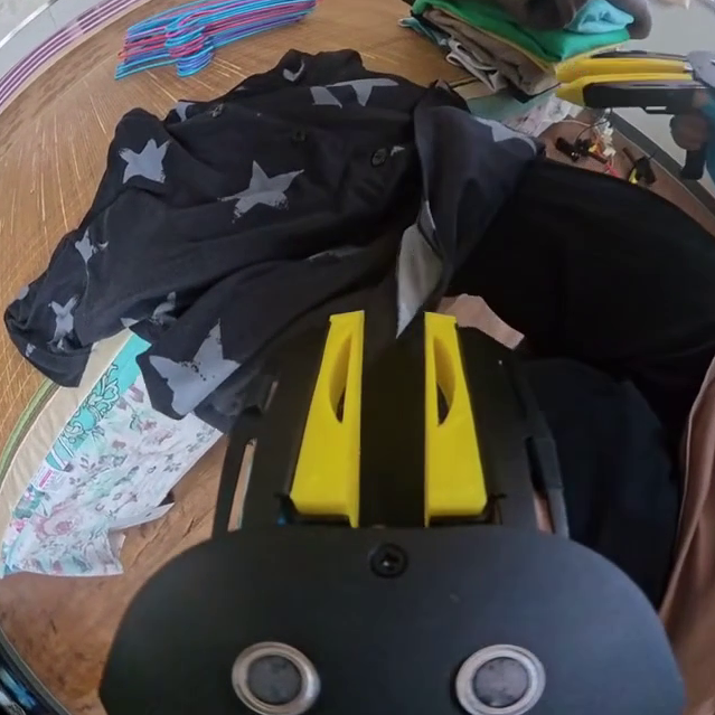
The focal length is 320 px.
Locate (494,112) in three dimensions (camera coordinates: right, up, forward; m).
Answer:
(0.261, 0.481, 0.462)

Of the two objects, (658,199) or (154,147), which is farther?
(154,147)

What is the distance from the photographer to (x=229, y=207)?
0.328 meters

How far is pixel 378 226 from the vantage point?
1.037 feet

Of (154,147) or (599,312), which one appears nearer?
(599,312)

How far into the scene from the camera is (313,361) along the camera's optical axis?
10.0 centimetres

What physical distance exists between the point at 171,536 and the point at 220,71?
4.541 ft

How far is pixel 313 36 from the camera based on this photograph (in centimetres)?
50.3

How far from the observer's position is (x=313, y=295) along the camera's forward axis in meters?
0.286

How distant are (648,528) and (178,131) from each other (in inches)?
26.63

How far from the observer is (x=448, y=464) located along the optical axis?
71mm

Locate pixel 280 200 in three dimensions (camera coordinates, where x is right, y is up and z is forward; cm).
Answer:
(-9.3, 17.5, 32.8)

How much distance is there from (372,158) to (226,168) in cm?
18.8

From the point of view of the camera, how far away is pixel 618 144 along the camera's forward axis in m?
1.187

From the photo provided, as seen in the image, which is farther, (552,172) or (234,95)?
(234,95)

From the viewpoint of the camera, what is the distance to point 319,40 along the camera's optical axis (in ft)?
1.617

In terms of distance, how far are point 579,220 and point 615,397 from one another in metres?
0.175

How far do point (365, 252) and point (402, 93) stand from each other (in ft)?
0.872

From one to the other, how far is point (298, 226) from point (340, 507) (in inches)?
12.21

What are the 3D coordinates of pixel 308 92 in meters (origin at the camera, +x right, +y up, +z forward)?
(-0.080, 0.351, 0.329)

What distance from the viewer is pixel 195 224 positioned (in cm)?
32.2
